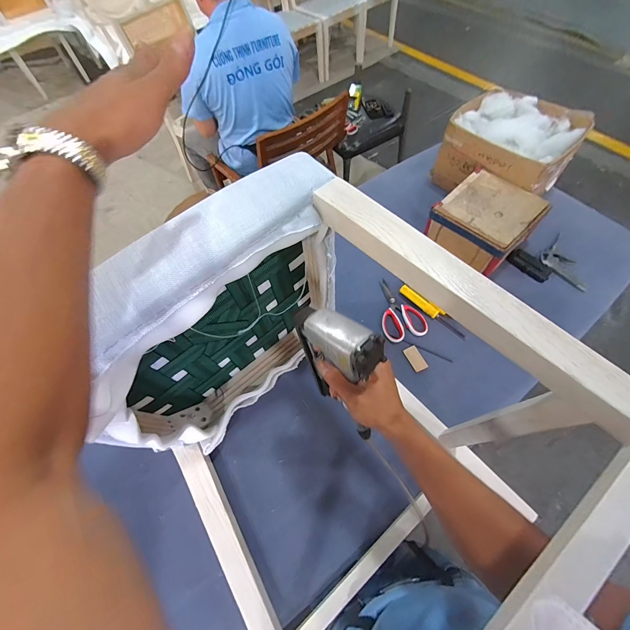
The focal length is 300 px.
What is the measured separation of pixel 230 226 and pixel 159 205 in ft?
7.732

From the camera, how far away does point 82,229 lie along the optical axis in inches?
8.46

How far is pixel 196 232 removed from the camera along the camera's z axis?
1.111 feet

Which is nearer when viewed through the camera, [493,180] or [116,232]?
[493,180]

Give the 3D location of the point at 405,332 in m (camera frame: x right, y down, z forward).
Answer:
(0.233, 0.045, 0.776)

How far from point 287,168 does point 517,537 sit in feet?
1.556

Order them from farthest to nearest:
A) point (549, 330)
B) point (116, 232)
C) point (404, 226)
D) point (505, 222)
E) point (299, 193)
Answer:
point (116, 232) → point (505, 222) → point (299, 193) → point (404, 226) → point (549, 330)

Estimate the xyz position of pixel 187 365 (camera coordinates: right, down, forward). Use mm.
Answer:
(-230, 91, 544)

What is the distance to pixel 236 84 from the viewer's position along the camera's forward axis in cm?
115.9

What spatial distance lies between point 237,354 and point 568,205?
1093 millimetres

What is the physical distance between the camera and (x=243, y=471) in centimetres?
63.9

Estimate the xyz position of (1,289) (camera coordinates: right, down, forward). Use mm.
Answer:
(-165, -13, 159)

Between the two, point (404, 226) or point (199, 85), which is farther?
point (199, 85)

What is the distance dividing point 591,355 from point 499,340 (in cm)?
6.7

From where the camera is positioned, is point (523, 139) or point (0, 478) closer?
point (0, 478)

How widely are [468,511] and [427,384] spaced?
16.13 inches

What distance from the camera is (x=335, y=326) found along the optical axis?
1.100 feet

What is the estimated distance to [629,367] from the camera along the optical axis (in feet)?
6.338

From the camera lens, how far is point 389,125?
1.720m

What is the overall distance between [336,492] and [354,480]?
1.74 inches

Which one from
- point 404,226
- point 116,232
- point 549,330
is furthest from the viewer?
point 116,232

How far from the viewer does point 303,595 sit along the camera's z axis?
55.0 centimetres

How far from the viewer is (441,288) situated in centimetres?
29.9
